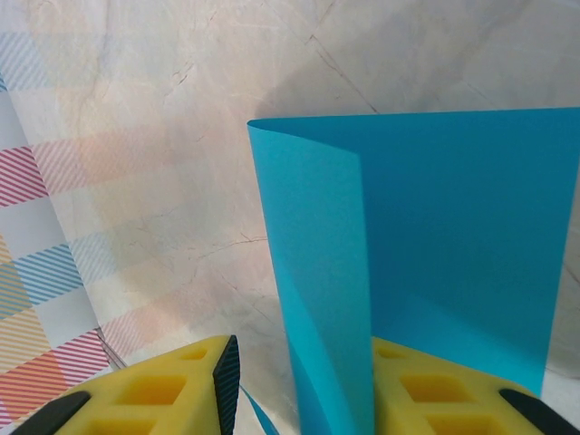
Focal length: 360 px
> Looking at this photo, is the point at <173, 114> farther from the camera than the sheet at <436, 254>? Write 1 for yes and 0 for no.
1
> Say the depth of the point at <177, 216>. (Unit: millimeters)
218 millimeters.
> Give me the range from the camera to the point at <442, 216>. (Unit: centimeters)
8.8 centimeters.
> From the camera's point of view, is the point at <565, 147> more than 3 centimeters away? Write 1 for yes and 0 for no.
1
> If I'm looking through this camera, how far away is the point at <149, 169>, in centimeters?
22.5 centimeters.
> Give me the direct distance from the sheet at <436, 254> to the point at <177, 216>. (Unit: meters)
0.165 meters.
